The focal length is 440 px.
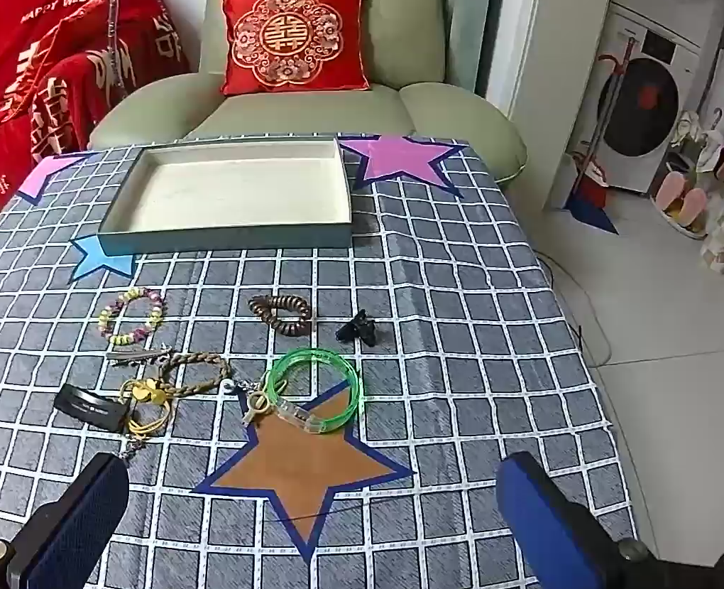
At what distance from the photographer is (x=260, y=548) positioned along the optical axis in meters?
0.26

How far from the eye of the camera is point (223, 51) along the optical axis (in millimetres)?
1176

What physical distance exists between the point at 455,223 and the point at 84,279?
45.9 cm

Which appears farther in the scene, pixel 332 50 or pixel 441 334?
pixel 332 50

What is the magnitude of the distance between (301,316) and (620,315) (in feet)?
4.32

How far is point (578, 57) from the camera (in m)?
1.12

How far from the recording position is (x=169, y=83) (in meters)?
0.99

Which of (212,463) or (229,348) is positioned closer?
(212,463)

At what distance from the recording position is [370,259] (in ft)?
1.59

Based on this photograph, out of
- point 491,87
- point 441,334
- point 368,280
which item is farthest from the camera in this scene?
point 491,87

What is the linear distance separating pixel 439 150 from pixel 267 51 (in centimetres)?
68.8

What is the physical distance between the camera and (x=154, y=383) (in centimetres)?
33.7

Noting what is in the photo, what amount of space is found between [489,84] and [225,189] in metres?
1.20

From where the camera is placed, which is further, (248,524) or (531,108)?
(531,108)

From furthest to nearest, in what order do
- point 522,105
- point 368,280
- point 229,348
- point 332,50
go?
point 522,105 → point 332,50 → point 368,280 → point 229,348

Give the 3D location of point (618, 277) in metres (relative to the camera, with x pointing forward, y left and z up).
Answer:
(1.452, -0.977, 0.084)

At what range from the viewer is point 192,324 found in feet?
1.29

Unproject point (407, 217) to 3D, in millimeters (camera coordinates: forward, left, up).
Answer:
(550, -58, 99)

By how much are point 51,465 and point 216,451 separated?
15.0 cm

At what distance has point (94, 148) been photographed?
817mm

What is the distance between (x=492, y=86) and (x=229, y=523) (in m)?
1.50

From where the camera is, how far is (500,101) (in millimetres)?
1307

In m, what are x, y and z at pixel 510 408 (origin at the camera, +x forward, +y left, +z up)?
(0.371, -0.137, -0.100)
